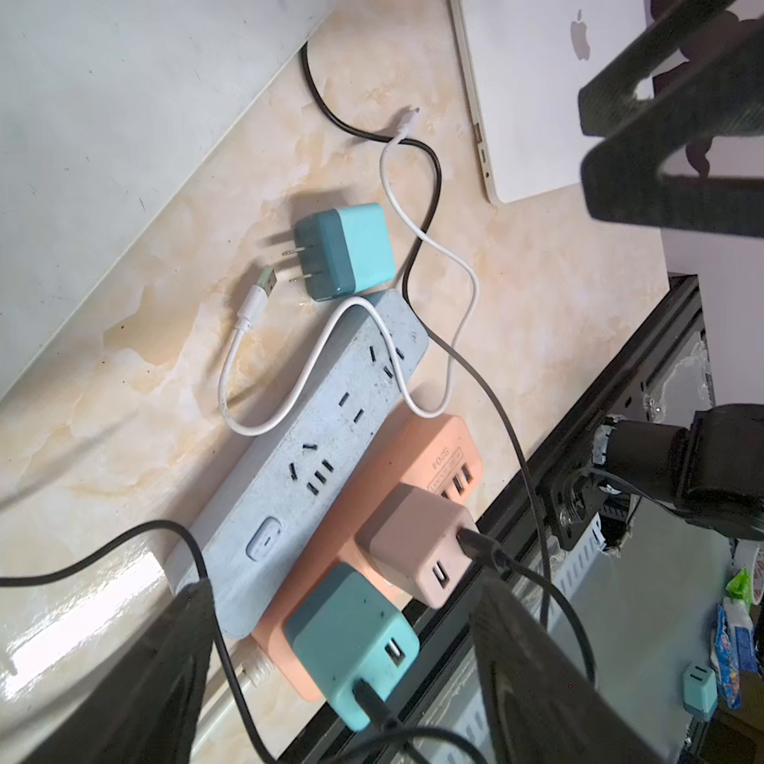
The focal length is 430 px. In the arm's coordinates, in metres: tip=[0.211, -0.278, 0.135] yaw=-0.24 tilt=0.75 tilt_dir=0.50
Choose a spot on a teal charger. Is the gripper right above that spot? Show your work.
Teal charger: pixel (353, 640)
Going straight down, the gripper lands at: (183, 490)
Offset right in the image ≈ 0.047 m
Offset up in the image ≈ -0.049 m
Image right, in the arm's axes = (cos(yaw), sin(yaw)) = (cos(-0.24), sin(-0.24)) = (0.971, -0.238)
Image up, in the arm's axes = (-sin(yaw), cos(yaw)) = (0.238, 0.971)
Move = offset right · image right + offset up · image up = 0.047 · (0.971, -0.238) + (-0.049) · (0.238, 0.971) = (0.034, -0.059) m
Target = tip + move = (0.211, -0.278) + (0.034, -0.059) = (0.245, -0.337) m
Distance to move = √(0.034² + (-0.059)²) = 0.068 m
Lined up (within 0.02 m)? 0.068 ≥ 0.02, so no
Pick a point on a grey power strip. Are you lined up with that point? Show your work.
Grey power strip: pixel (254, 526)
Going straight down, the gripper lands at: (183, 490)
Offset right in the image ≈ 0.024 m
Offset up in the image ≈ -0.013 m
Image right, in the arm's axes = (cos(yaw), sin(yaw)) = (cos(-0.24), sin(-0.24)) = (0.971, -0.238)
Image up, in the arm's axes = (-sin(yaw), cos(yaw)) = (0.238, 0.971)
Move = offset right · image right + offset up · image up = 0.024 · (0.971, -0.238) + (-0.013) · (0.238, 0.971) = (0.020, -0.018) m
Target = tip + move = (0.211, -0.278) + (0.020, -0.018) = (0.231, -0.296) m
Distance to move = √(0.020² + (-0.018)²) = 0.027 m
Lined up (within 0.02 m)? 0.027 ≥ 0.02, so no
